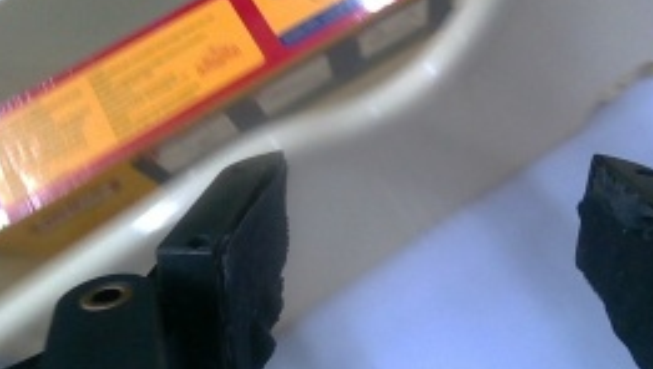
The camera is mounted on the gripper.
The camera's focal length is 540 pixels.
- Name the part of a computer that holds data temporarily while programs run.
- RAM (random-access memory)
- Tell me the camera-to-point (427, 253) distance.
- Looks like 11.5 inches.
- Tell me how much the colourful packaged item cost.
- I can't tell what it cost from a photo.
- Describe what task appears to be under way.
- A gripper with open jaws seems to be moving near some colourful packaging, perhaps to pick something up, but the exact task isn't clear.
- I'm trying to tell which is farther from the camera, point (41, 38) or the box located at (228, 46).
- Point (41, 38).
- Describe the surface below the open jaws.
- A pale, plain surface, partly beige and partly bluish-white
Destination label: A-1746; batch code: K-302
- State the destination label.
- A-1746
